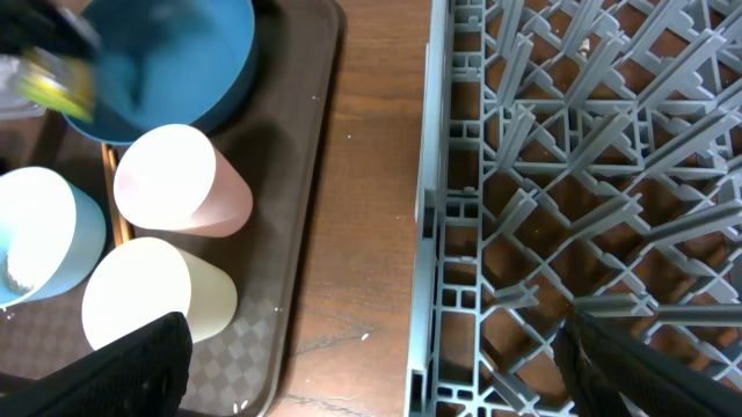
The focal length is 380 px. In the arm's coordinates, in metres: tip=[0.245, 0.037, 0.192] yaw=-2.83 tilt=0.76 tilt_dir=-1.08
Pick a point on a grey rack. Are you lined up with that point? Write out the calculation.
Grey rack: pixel (580, 174)
Spot straight below the gripper: (412, 335)
Error right in the image ≈ 0.131 m
Error up in the image ≈ 0.116 m
Image right, in the arm's axes = (cos(yaw), sin(yaw)) = (cos(-2.83), sin(-2.83)) = (-0.952, -0.307)
Image up, in the arm's axes = (-sin(yaw), cos(yaw)) = (0.307, -0.952)
Move = error right · image right + error up · image up = 0.131 · (-0.952, -0.307) + 0.116 · (0.307, -0.952) = (-0.089, -0.151) m
New position = tip + move = (0.245, 0.037) + (-0.089, -0.151) = (0.156, -0.114) m
Length of the move = √((-0.089)² + (-0.151)²) = 0.175 m
Lined up (within 0.02 m)? 0.175 ≥ 0.02, so no
